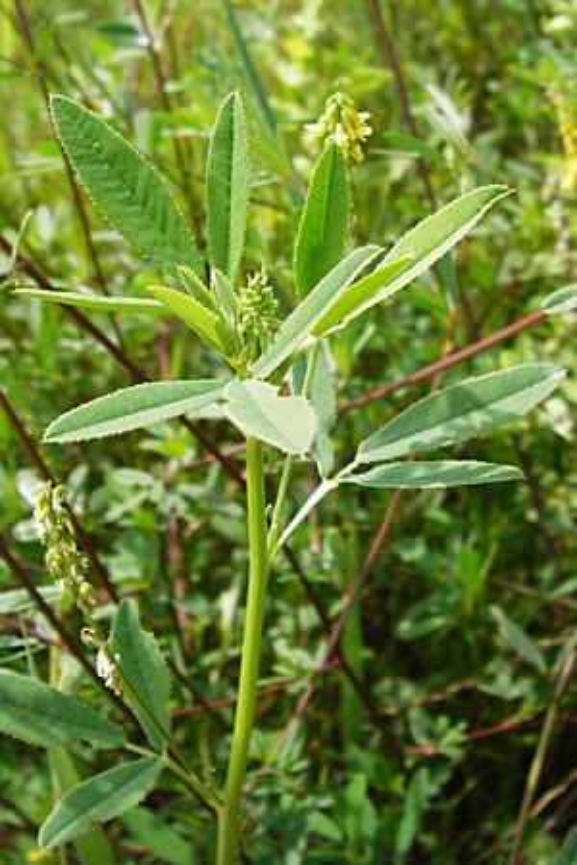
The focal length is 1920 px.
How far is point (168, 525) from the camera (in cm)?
39.4
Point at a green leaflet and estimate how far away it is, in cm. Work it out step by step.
Location: (462, 412)
Edge pixels: (356, 458), (562, 371)
Size in the image = sqrt((562 - 356)^2 + (458 - 371)^2) = 224 px
Actual size: about 3.1 cm
Depth = focal length * actual size / size in the image = 1920 * 3.1 / 224 = 26.6 cm
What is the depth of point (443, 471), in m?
0.258
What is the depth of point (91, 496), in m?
0.390
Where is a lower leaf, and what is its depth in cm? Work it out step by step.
Location: (433, 473)
Edge pixels: (339, 477), (520, 471)
Size in the image = sqrt((520 - 339)^2 + (477 - 471)^2) = 181 px
Actual size: about 2.4 cm
Depth = focal length * actual size / size in the image = 1920 * 2.4 / 181 = 25.5 cm
